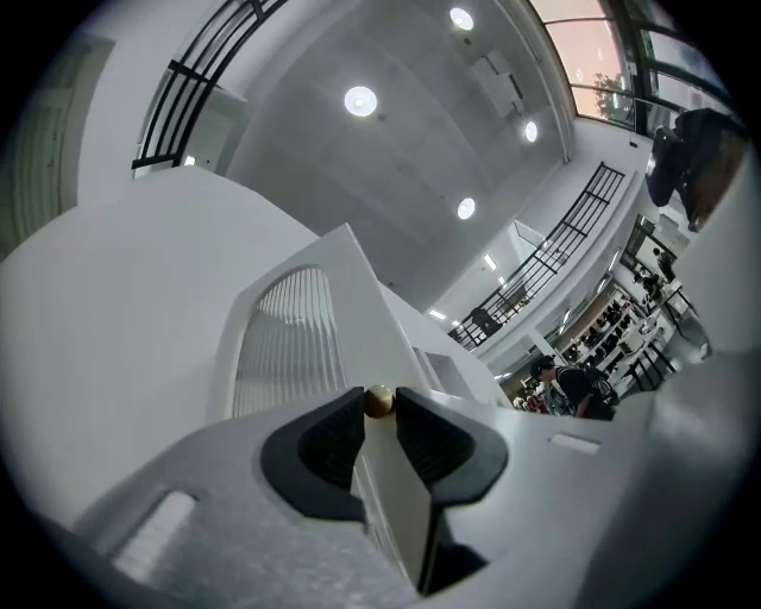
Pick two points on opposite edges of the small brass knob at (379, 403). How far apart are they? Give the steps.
Real span ≈ 1.7 cm
Edges: (379, 385), (379, 418)
Span in pixels = 418 - 385 = 33 px
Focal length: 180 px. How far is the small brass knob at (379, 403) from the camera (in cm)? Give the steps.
Depth = focal length * real span / span in pixels = 180 * 1.7 / 33 = 9.3 cm
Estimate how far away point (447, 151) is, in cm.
339.8
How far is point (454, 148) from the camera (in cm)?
333.8
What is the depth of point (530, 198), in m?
4.216
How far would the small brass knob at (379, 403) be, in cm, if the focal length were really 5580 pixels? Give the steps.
Depth = focal length * real span / span in pixels = 5580 * 1.7 / 33 = 287.5 cm
